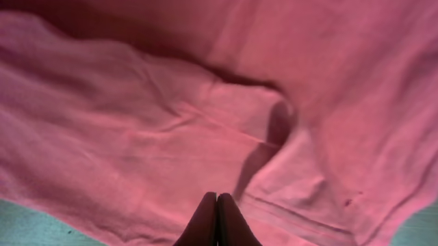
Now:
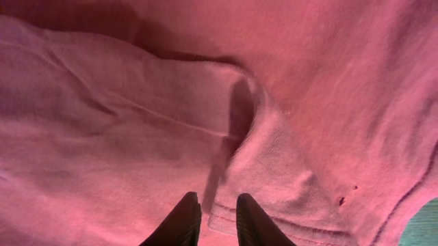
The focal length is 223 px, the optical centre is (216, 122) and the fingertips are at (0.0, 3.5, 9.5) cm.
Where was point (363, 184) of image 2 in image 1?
[367, 190]
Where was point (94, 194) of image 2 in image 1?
[155, 177]
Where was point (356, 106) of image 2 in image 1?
[367, 130]
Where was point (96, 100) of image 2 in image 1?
[168, 106]
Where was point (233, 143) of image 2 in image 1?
[270, 150]
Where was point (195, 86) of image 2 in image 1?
[246, 104]
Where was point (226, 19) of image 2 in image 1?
[275, 54]
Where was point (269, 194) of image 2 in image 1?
[287, 192]
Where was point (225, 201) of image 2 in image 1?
[253, 192]
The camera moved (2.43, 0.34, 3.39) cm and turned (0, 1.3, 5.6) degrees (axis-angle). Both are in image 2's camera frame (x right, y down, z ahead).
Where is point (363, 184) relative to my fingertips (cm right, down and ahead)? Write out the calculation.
Same point in image 1: (367, 190)
Lens distortion: small, but the parallax is too slight for a reliable depth
Estimated depth ≈ 12.0 cm
Right of the camera = (x − centre x) × depth ÷ focal length = (363 − 216) × 12.0 ÷ 223 = 7.9 cm
Down from the camera = (y − centre y) × depth ÷ focal length = (184 − 122) × 12.0 ÷ 223 = 3.3 cm
From the fingertips = (right, down, depth) − fingertips = (7.9, 3.3, 12.0) − (0.0, 3.5, 9.5) = (7.9, -0.2, 2.5) cm
Between the fingers? no
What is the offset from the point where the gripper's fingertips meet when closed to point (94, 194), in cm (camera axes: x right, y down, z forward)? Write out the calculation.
Same point in image 1: (155, 177)
Lens distortion: small
Without the rotation = (155, 177) rotated by (0, -1.3, -5.6) degrees = (155, 183)
Disparity in x = 155 − 94 = 61 px
Pixels from centre = 155 − 216 = -61 px
Depth = (focal length × move right − pixels from centre × move ahead) ÷ disparity = (223 × 2.43 − (-61) × 3.39) ÷ 61 = (541.89 − (-206.79)) ÷ 61 = 748.68 ÷ 61 = 12.3 cm
Right of the camera = (x − centre x) × depth ÷ focal length = (94 − 216) × 12.3 ÷ 223 = -6.7 cm
Down from the camera = (y − centre y) × depth ÷ focal length = (194 − 122) × 12.3 ÷ 223 = 4.0 cm
From the fingertips = (right, down, depth) − fingertips = (-6.7, 4.0, 12.3) − (0.0, 3.5, 9.5) = (-6.7, 0.5, 2.8) cm
Between the fingers? no
